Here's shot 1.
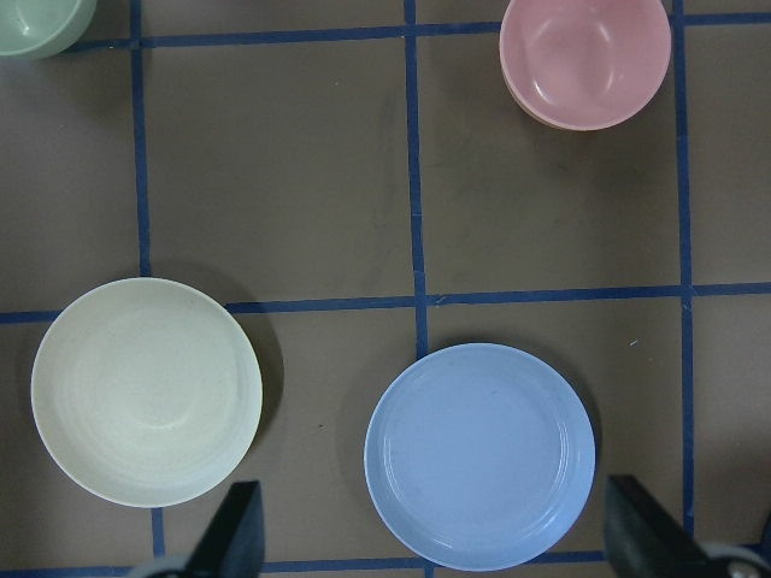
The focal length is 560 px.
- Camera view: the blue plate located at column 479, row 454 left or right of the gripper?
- Right.
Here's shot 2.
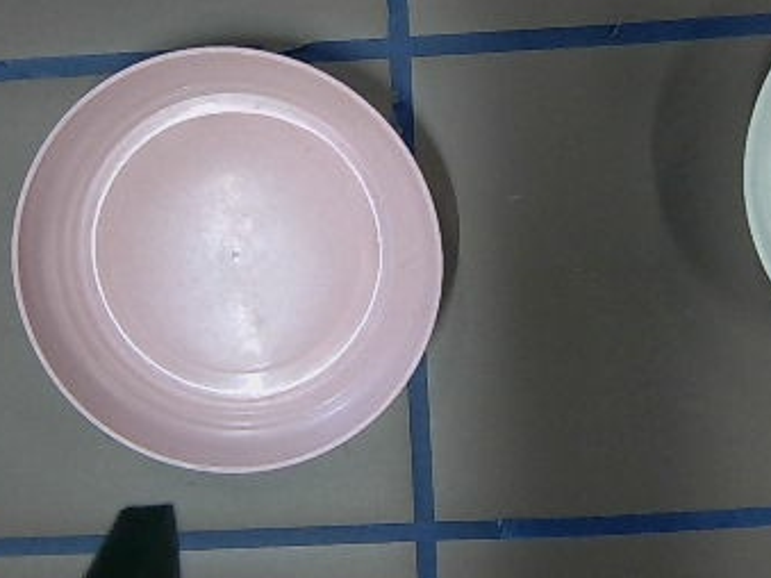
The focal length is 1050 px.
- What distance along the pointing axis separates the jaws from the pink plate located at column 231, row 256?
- Around 35.1 centimetres.
